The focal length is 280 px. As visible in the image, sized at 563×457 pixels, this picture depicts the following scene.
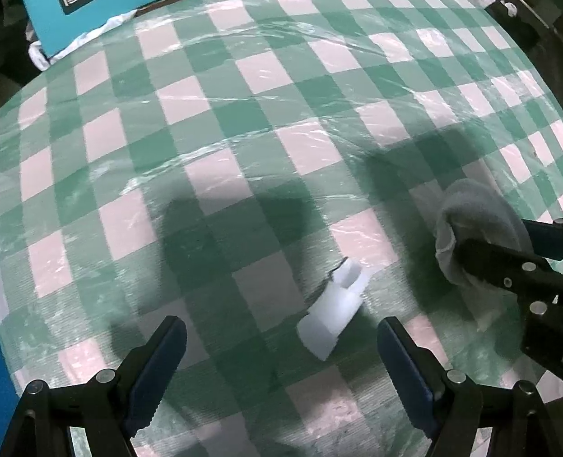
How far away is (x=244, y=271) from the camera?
0.474ft

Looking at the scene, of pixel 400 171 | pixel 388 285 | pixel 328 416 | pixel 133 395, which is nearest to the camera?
pixel 133 395

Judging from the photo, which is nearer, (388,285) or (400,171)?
(388,285)

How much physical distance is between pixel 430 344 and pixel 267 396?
0.098 m

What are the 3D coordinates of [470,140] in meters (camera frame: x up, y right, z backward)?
(0.074, 0.152, -0.178)

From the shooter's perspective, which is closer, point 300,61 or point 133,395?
point 133,395

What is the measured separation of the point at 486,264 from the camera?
105mm

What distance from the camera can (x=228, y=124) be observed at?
16.3cm

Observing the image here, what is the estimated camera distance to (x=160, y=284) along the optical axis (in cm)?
13.7

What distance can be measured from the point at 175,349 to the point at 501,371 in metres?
0.192

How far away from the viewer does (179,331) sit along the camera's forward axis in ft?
0.330

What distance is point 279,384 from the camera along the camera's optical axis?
0.128m

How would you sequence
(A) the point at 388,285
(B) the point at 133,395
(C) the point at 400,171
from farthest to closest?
(C) the point at 400,171, (A) the point at 388,285, (B) the point at 133,395

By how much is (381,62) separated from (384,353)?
0.690 feet

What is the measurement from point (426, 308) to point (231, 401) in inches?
4.83

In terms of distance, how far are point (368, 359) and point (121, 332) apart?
136mm

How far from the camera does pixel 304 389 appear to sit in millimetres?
127

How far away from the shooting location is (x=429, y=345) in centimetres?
13.6

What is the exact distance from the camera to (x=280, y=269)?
14.7cm

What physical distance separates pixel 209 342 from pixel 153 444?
75 millimetres

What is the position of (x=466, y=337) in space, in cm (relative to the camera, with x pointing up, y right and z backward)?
(-6.5, 11.4, -13.2)

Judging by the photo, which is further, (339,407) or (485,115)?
(485,115)

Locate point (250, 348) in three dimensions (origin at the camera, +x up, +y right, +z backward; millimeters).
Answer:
(-62, -16, -134)
